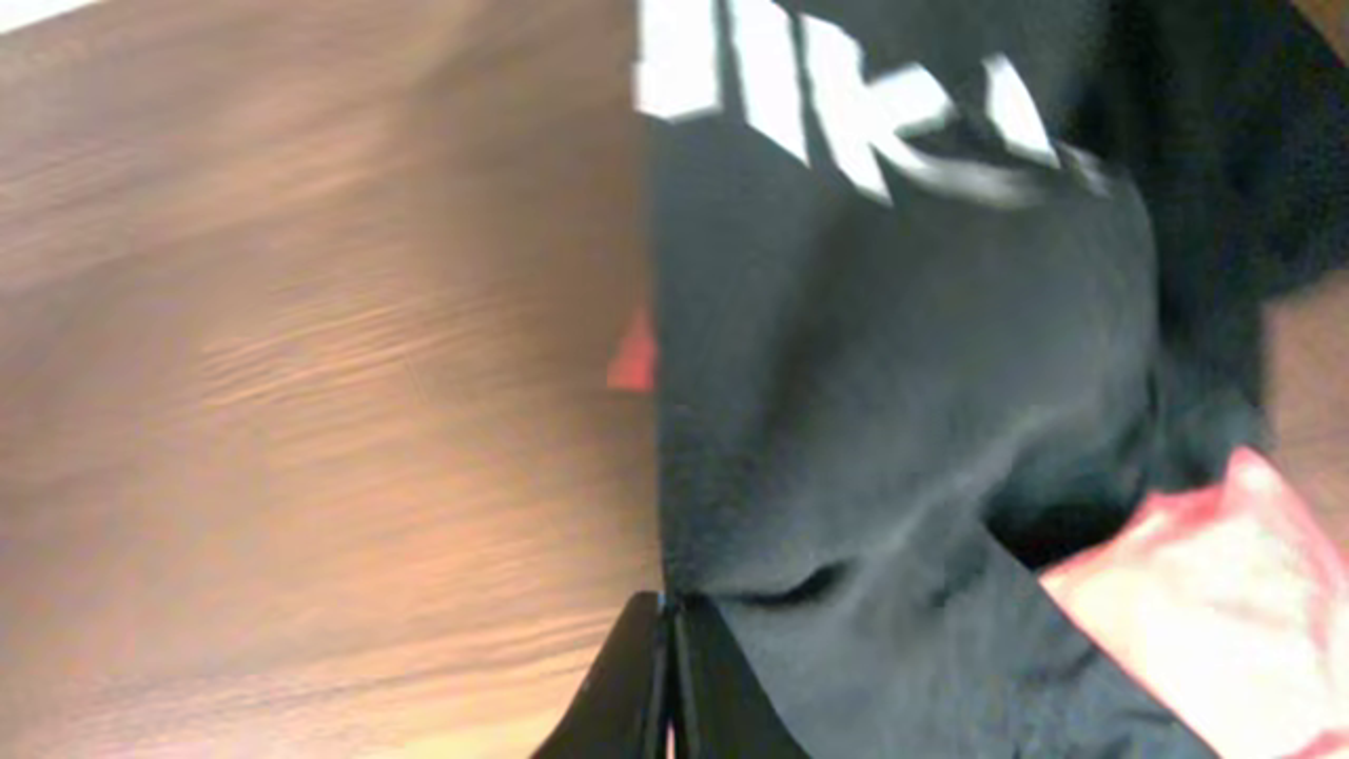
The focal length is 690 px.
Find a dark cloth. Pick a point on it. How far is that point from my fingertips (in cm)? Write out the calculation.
Where the fingertips would meet: at (667, 629), depth ~ 9.5 cm
Dark cloth: at (953, 370), depth ~ 30.7 cm
Forward = object depth - fingertip depth = 30.7 - 9.5 = 21.2 cm
Right of the fingertips ~ 12.9 cm
Down from the fingertips ~ -3.8 cm
Straight-line distance = sqrt(forward**2 + right**2 + down**2) = sqrt(21.2**2 + 12.9**2 + (-3.8)**2) = 25.1 cm
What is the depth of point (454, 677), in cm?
33.7
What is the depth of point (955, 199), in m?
0.317
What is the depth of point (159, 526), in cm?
35.5
